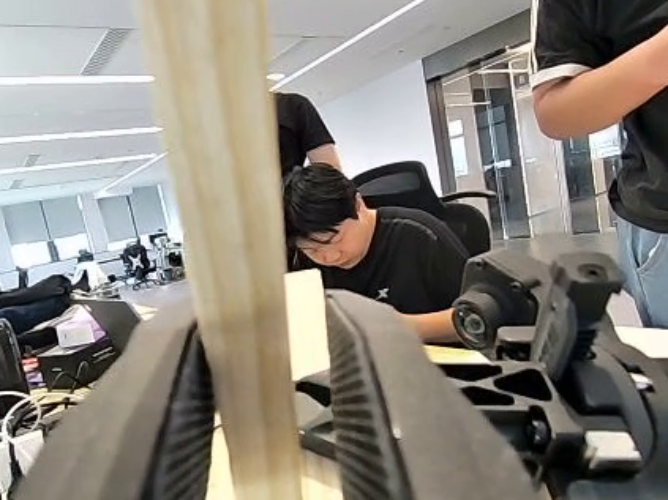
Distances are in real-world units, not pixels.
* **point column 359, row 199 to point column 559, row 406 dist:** 94cm
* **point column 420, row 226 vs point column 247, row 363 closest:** point column 247, row 363
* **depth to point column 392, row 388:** 6cm
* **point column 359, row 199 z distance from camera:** 105cm
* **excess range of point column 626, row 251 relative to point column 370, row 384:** 88cm
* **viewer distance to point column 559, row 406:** 12cm
